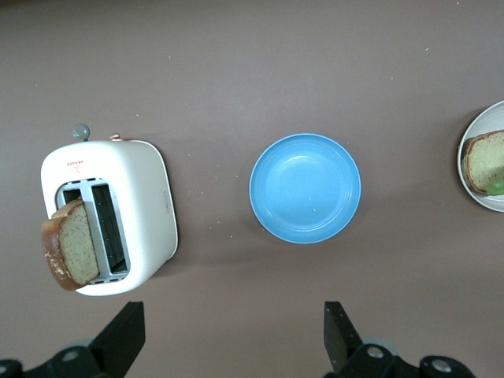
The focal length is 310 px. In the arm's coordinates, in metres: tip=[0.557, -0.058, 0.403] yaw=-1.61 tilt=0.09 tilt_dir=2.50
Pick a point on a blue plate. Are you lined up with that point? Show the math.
Blue plate: at (305, 187)
Spot straight below the gripper: (260, 191)
Error right in the picture ≈ 0.083 m
Error up in the picture ≈ 0.004 m
Picture right, in the arm's axes = (cos(yaw), sin(yaw)) = (cos(-1.61), sin(-1.61)) = (-0.039, -0.999)
Picture up, in the arm's axes = (-sin(yaw), cos(yaw)) = (0.999, -0.039)
Move = error right × picture right + error up × picture up = 0.083 × (-0.039, -0.999) + 0.004 × (0.999, -0.039) = (0.001, -0.083) m
Goal = tip + move = (0.557, -0.058) + (0.001, -0.083) = (0.558, -0.141) m
Distance to move = √(0.001² + (-0.083)²) = 0.083 m
Lined up (within 0.02 m)? 0.083 ≥ 0.02, so no
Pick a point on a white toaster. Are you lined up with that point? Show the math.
White toaster: at (144, 181)
Spot straight below the gripper: (260, 191)
Error right in the picture ≈ -0.171 m
Error up in the picture ≈ 0.031 m
Picture right, in the arm's axes = (cos(yaw), sin(yaw)) = (cos(-1.61), sin(-1.61)) = (-0.039, -0.999)
Picture up, in the arm's axes = (-sin(yaw), cos(yaw)) = (0.999, -0.039)
Move = error right × picture right + error up × picture up = -0.171 × (-0.039, -0.999) + 0.031 × (0.999, -0.039) = (0.038, 0.170) m
Goal = tip + move = (0.557, -0.058) + (0.038, 0.170) = (0.595, 0.112) m
Distance to move = √(0.038² + 0.170²) = 0.174 m
Lined up (within 0.02 m)? 0.174 ≥ 0.02, so no
